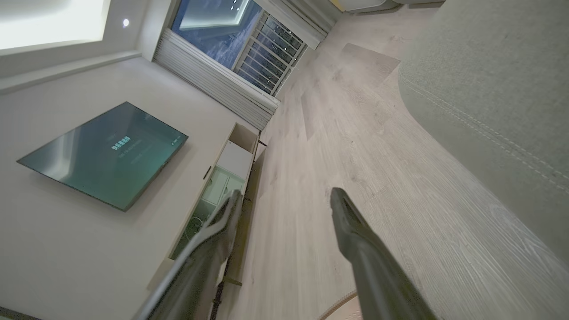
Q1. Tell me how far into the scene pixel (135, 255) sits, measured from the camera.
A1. Approximately 1.4 m.

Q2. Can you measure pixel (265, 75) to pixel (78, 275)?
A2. Looks like 3.4 m.

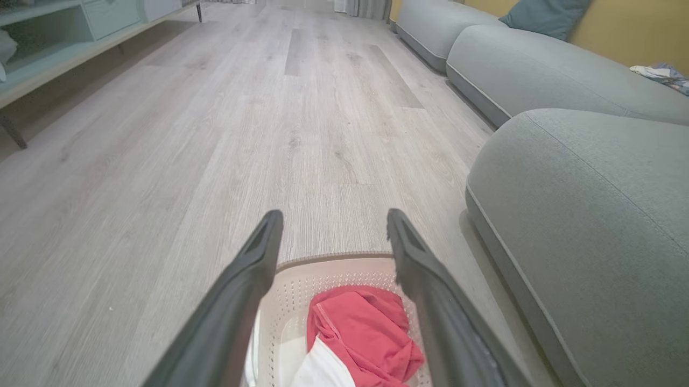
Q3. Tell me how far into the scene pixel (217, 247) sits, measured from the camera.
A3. Approximately 0.6 m.

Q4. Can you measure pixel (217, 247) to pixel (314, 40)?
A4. Looks like 2.0 m.

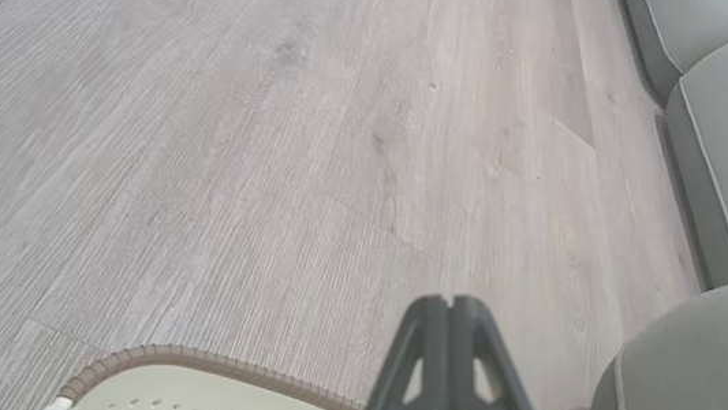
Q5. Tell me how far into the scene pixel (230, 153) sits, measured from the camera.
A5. Approximately 0.8 m.

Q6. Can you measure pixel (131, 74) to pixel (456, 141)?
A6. Looks like 0.5 m.

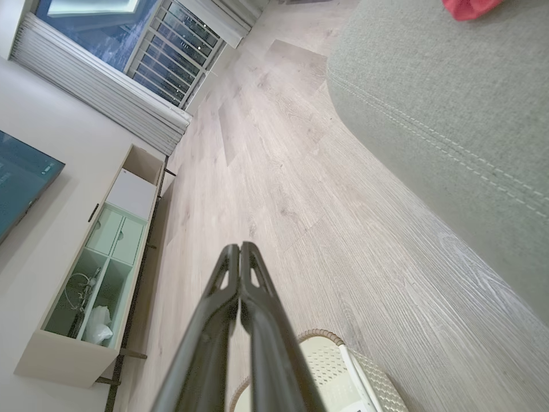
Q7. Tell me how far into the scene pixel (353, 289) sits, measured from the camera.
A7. Approximately 0.6 m.

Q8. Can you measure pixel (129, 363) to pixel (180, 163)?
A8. Looks like 1.9 m.

